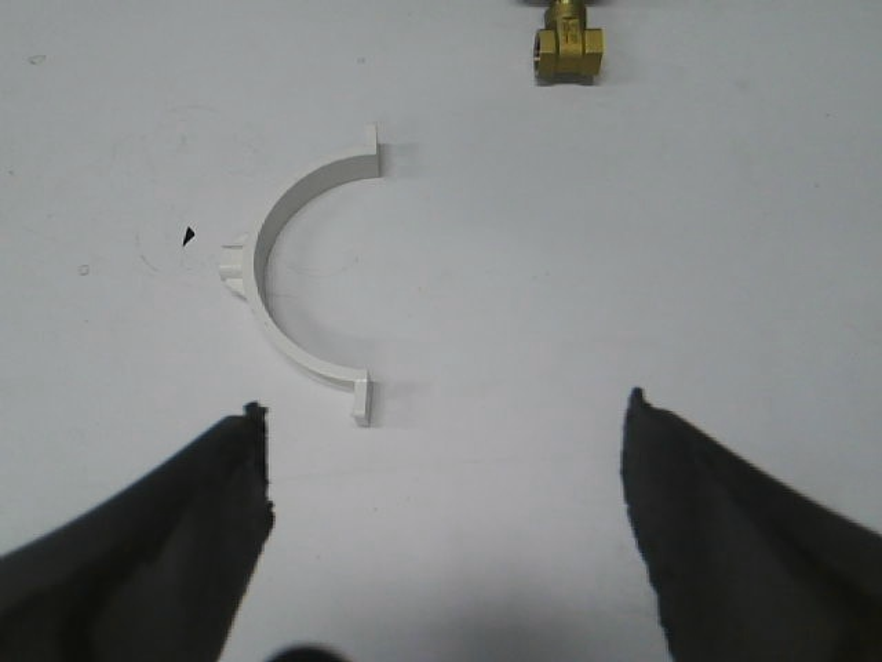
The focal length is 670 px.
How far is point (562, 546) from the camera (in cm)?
28.5
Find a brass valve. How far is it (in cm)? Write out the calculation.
Position in the image: (568, 47)
Edges: (535, 42), (604, 42)
Apparent size = 604 - 535 = 69 px
Physical size ~ 3.7 cm
Depth = focal length * physical size / apparent size = 670 * 3.7 / 69 = 35.9 cm
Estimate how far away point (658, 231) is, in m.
0.344
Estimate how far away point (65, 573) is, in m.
0.071
